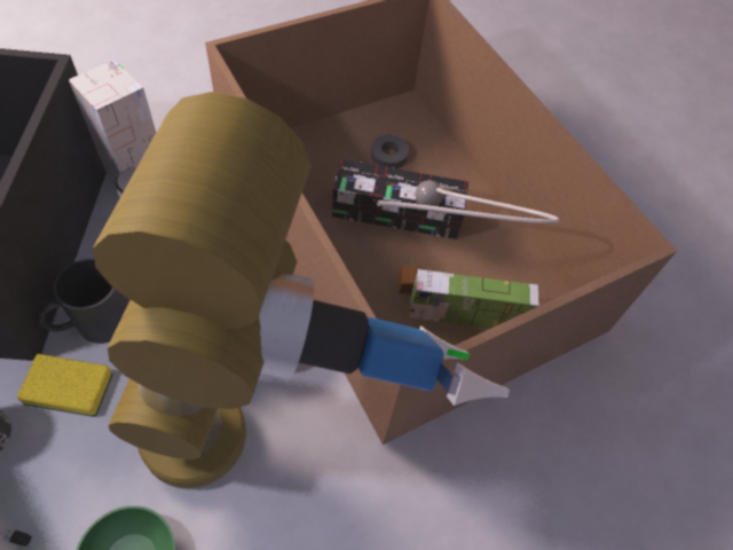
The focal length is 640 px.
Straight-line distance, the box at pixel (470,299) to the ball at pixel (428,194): 0.174 metres.
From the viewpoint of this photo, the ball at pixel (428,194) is 0.964 metres away.
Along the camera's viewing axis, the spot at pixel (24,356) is 0.885 metres out.
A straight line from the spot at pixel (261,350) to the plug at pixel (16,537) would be 0.538 metres long.
